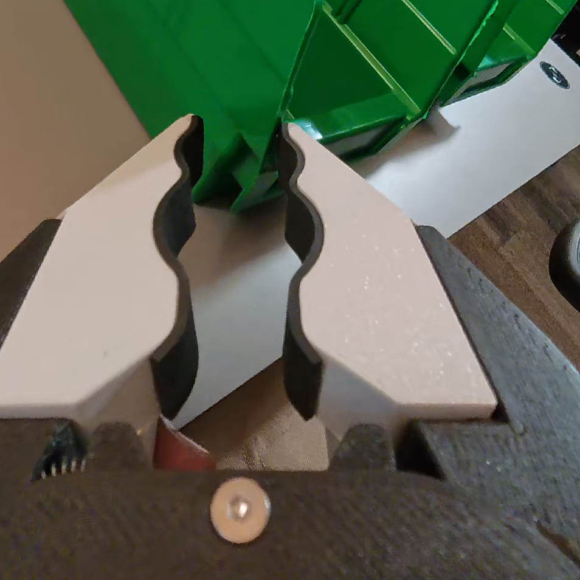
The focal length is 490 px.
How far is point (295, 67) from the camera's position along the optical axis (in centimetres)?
11.6

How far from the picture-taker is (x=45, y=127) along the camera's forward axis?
0.164m

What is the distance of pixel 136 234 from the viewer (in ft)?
0.294

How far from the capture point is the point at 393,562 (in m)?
0.055

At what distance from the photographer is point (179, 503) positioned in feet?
0.185

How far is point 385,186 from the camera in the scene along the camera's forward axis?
249mm

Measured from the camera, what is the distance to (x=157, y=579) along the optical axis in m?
0.052

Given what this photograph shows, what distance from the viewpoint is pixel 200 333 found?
6.57 inches
